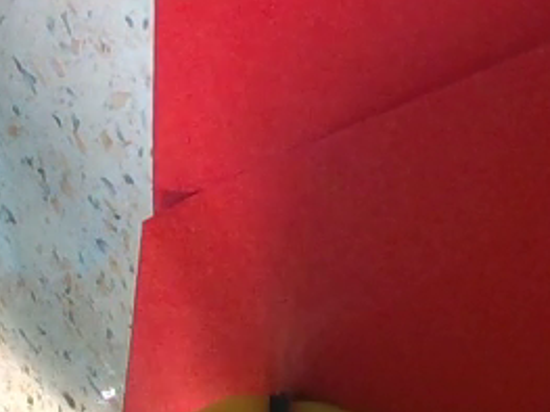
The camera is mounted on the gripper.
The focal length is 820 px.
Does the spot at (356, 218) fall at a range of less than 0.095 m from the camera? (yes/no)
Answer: Yes
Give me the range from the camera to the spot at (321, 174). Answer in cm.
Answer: 7.6 cm
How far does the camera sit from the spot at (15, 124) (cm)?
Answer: 12.8 cm
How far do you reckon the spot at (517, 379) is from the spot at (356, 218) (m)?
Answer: 0.019 m
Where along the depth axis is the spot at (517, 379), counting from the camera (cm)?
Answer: 6.8 cm
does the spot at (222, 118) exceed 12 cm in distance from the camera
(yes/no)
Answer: No
